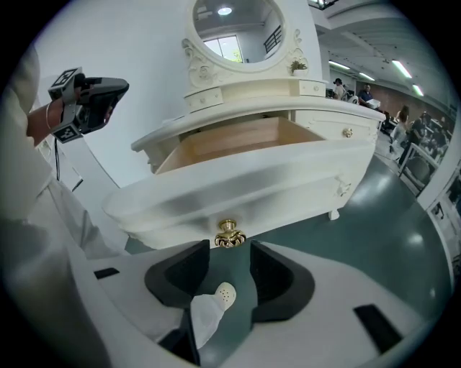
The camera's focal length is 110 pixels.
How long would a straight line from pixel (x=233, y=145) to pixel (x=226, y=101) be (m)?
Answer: 0.292 m
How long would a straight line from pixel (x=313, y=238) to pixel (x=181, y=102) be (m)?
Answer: 1.176 m
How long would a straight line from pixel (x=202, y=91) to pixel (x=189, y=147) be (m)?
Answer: 0.301 m
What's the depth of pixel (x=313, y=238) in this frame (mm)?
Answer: 570 mm
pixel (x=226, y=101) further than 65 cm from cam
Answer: no
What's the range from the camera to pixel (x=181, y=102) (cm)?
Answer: 50.9 cm
